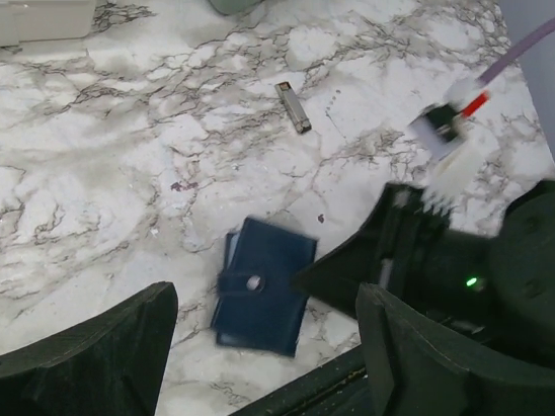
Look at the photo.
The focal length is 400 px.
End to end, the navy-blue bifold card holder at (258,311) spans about 10.8 cm.
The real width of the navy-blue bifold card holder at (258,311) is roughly 6.8 cm.
